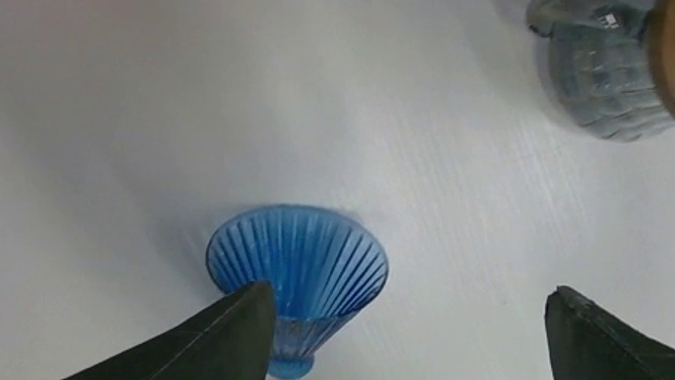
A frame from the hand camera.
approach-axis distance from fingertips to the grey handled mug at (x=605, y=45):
0.184 m
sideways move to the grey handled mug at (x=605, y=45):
right 0.102 m
